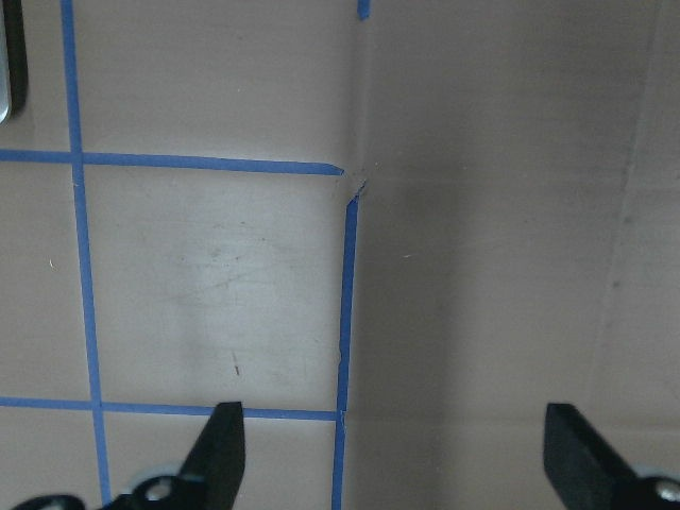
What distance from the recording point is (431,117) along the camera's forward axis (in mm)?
415

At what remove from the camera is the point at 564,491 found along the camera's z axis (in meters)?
0.132

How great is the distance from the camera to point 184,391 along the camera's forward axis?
46.7 cm

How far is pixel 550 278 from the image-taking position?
0.446m

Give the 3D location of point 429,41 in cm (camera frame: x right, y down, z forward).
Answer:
(7.1, -17.5, 40.2)

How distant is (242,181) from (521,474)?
0.391 metres

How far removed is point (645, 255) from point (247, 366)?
0.377 meters

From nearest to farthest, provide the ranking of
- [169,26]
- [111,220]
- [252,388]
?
[169,26], [111,220], [252,388]

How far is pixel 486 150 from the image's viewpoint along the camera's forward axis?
1.382ft

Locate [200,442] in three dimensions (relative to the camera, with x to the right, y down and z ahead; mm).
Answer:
(-36, 46, 123)

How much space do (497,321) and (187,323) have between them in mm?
285

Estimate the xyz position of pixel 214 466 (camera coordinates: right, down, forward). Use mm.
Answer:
(-31, 50, 117)

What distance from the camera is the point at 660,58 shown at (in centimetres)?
40.7

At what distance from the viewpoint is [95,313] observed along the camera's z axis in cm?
44.9

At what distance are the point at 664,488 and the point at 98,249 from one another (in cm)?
44.2

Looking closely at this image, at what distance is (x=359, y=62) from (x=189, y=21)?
14.1 centimetres

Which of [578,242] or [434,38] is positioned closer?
[434,38]

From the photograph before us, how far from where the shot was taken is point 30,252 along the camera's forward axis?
1.431ft

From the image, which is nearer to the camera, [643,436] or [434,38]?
[434,38]

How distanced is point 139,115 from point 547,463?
396 millimetres

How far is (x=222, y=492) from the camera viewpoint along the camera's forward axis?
122 millimetres

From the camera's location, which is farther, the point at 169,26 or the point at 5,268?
the point at 5,268

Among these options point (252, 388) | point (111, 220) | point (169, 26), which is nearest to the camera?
point (169, 26)
